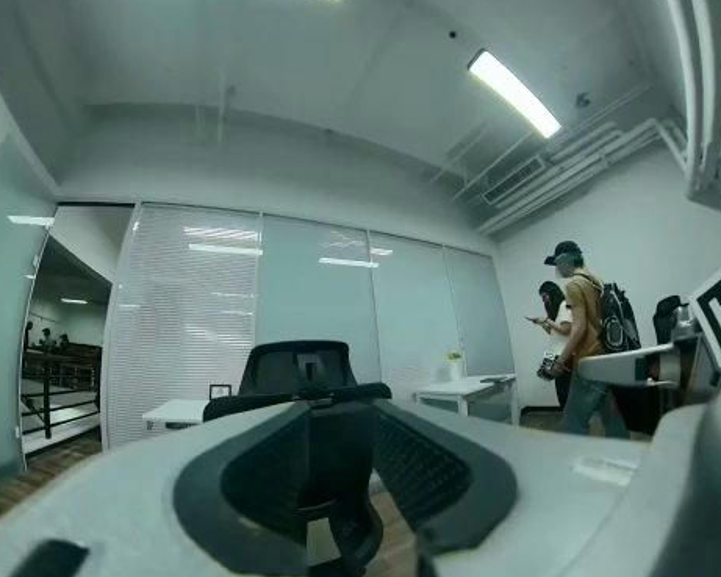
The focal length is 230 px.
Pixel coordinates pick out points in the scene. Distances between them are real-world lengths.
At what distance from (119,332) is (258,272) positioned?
1.156m

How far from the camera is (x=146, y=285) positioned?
4.391 ft

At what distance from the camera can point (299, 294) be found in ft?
6.179

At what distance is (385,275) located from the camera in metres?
2.337

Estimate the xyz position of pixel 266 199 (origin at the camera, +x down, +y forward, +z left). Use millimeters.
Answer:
(-827, 1981, 849)

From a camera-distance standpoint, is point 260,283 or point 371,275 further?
point 371,275

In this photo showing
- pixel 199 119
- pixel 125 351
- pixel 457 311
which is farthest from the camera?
pixel 457 311

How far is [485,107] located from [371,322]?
256.0 cm

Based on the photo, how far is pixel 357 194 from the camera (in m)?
2.483

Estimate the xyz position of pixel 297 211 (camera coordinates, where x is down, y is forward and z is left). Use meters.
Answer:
(-0.721, 2.089, 0.575)

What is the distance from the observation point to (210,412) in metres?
0.439

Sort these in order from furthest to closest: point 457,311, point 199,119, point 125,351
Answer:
point 457,311 > point 199,119 > point 125,351

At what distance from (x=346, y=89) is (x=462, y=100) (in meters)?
1.187

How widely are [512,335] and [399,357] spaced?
199.2 centimetres

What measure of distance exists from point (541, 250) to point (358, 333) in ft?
9.386

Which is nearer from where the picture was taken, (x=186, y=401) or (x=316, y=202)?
(x=186, y=401)

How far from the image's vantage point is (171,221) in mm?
1540

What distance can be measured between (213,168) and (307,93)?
3.710ft

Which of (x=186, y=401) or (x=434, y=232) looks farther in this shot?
(x=434, y=232)

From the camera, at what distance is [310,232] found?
2100 mm

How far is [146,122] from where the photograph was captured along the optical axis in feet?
5.124

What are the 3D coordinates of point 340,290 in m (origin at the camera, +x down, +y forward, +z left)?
(0.014, 2.067, 0.178)

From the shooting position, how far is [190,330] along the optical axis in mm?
1420
